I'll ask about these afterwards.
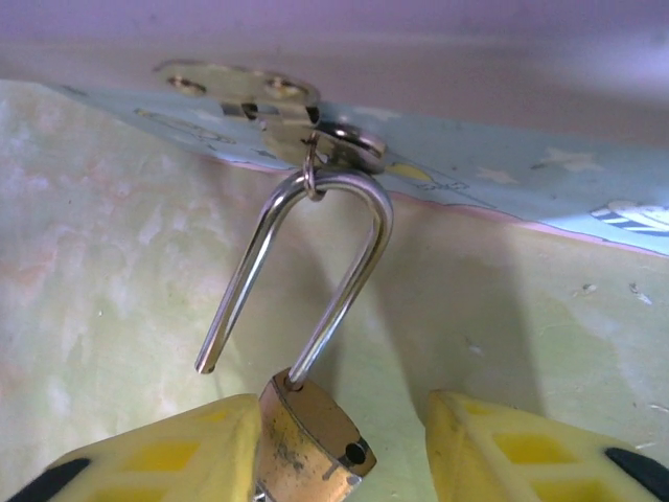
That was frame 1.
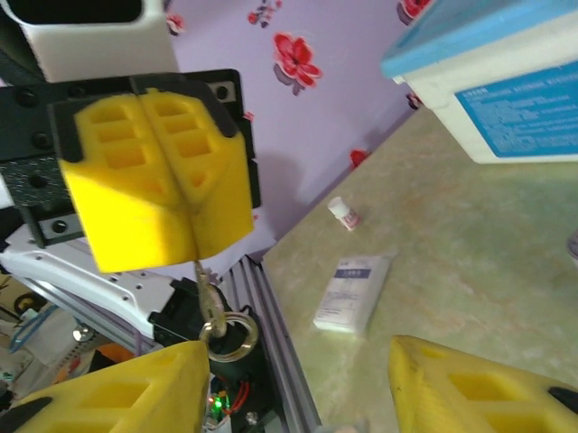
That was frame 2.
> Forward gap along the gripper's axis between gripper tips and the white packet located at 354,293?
Projected onto the approach axis, the distance from the fingertips to the white packet located at 354,293 comes to 26.1 cm.
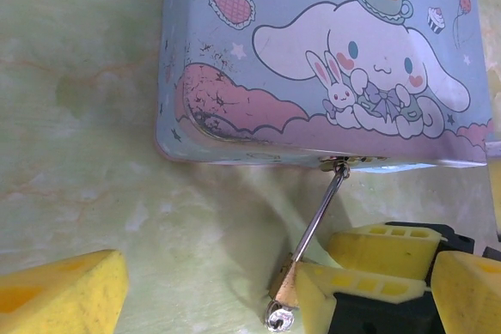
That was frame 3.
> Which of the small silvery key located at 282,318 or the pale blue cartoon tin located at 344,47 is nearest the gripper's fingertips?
Given the small silvery key located at 282,318 and the pale blue cartoon tin located at 344,47, the closer one to the gripper is the pale blue cartoon tin.
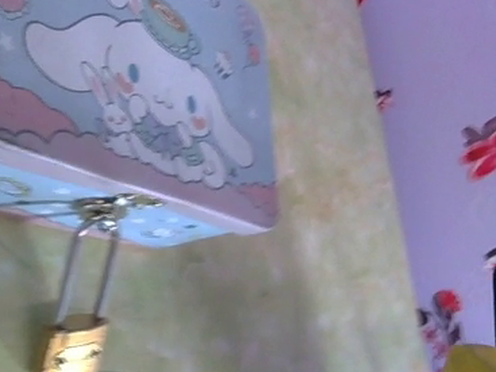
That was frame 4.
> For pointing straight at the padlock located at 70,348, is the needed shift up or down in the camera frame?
For the fingers to point right at the padlock located at 70,348, the wrist-cam view says move down.
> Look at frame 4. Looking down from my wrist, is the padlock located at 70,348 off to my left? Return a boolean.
true
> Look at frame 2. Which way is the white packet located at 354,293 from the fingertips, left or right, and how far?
Laterally, the white packet located at 354,293 lies away from the gripper tips by 7.0 cm to the right.
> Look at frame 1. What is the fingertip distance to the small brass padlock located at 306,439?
From the fingertips, the distance to the small brass padlock located at 306,439 comes to 1.1 cm.
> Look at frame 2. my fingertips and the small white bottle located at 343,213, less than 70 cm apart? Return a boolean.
true
